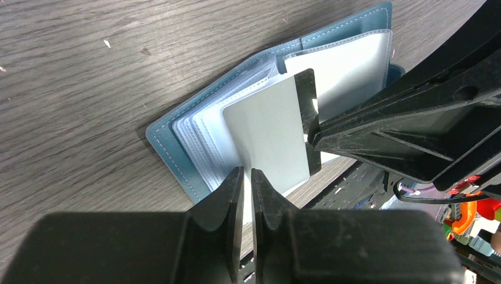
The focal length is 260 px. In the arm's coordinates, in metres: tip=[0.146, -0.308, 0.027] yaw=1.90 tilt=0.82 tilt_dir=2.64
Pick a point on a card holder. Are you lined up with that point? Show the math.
Card holder: at (178, 148)
Spot straight below the gripper: (228, 164)
Error right in the picture: about -0.034 m
Error up in the picture: about 0.021 m
Picture right, in the arm's axes = (cos(yaw), sin(yaw)) = (cos(1.90), sin(1.90)) = (-0.323, 0.946)
Picture up, in the arm's axes = (-sin(yaw), cos(yaw)) = (-0.946, -0.323)
Move = error right * picture right + error up * picture up = -0.034 * (-0.323, 0.946) + 0.021 * (-0.946, -0.323) = (-0.009, -0.039) m
Target = tip + move = (0.146, -0.308) + (-0.009, -0.039) = (0.137, -0.347) m
Distance to move = sqrt((-0.009)^2 + (-0.039)^2) = 0.040 m
Lined up (within 0.02 m)? 0.040 >= 0.02, so no
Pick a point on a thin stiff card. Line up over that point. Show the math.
Thin stiff card: at (268, 133)
Spot straight below the gripper: (228, 164)
Error right in the picture: about 0.016 m
Error up in the picture: about 0.022 m
Picture right, in the arm's axes = (cos(yaw), sin(yaw)) = (cos(1.90), sin(1.90)) = (-0.323, 0.946)
Picture up, in the arm's axes = (-sin(yaw), cos(yaw)) = (-0.946, -0.323)
Move = error right * picture right + error up * picture up = 0.016 * (-0.323, 0.946) + 0.022 * (-0.946, -0.323) = (-0.026, 0.008) m
Target = tip + move = (0.146, -0.308) + (-0.026, 0.008) = (0.120, -0.300) m
Distance to move = sqrt((-0.026)^2 + 0.008^2) = 0.027 m
Lined up before the move (within 0.02 m)? 0.027 >= 0.02, so no
